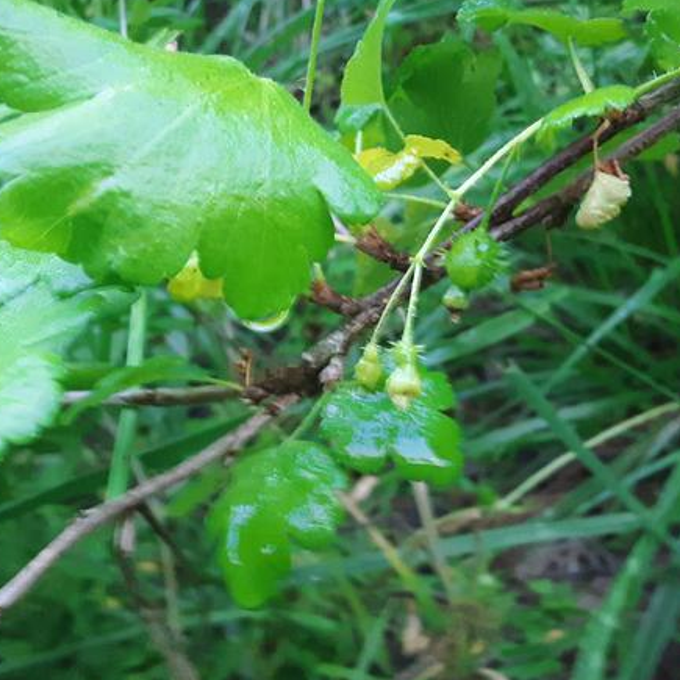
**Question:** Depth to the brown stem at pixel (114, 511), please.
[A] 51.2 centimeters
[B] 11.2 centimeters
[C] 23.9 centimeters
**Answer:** C

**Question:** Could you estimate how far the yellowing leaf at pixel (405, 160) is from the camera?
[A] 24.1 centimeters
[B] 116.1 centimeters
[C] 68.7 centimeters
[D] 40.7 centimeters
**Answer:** A

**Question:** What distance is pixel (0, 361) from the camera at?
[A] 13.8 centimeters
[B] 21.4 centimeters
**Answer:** B

